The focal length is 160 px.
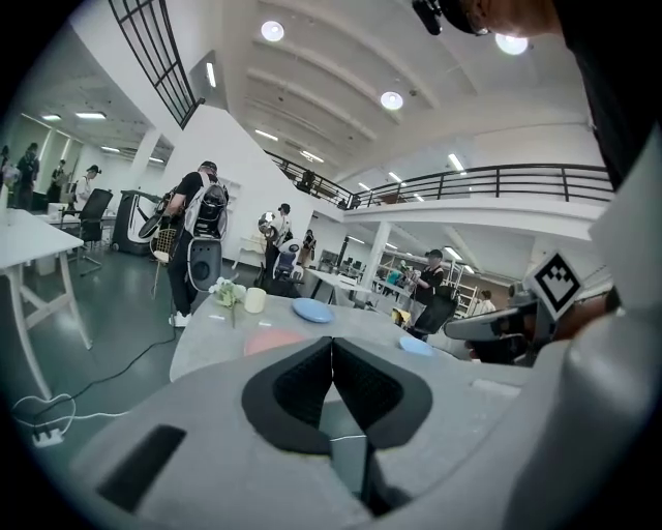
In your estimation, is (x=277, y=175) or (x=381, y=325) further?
(x=277, y=175)

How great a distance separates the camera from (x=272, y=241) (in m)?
1.664

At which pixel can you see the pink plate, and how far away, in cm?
(274, 341), 50.9 cm

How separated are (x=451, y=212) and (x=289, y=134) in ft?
24.812

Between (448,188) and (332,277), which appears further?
(448,188)

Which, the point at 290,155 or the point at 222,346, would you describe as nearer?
the point at 222,346

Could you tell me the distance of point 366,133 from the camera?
5.032 metres

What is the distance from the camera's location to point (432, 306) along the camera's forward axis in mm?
1723

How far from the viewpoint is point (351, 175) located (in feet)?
22.608

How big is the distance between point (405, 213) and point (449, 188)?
122.3 centimetres

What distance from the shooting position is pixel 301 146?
6.795 metres

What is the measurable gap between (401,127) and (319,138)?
368.8 cm

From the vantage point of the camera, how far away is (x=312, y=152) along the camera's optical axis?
7.082 metres

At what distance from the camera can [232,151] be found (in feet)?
9.399

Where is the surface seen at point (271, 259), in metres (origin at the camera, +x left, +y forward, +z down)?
(0.659, 1.679, -0.022)

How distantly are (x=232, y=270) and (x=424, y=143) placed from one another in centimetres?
614.8

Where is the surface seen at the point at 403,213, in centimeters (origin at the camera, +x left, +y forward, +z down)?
(-184.2, 363.2, -119.6)

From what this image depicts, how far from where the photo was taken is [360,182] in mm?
7915
